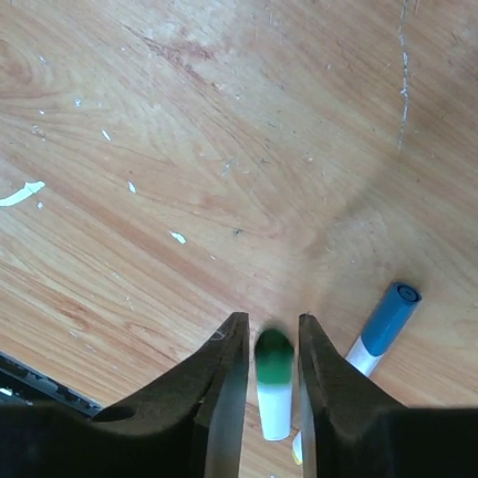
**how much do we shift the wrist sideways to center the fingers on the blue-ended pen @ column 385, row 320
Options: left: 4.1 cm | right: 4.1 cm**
right: 4.1 cm

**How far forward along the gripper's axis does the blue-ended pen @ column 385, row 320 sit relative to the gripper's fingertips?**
2.0 cm.

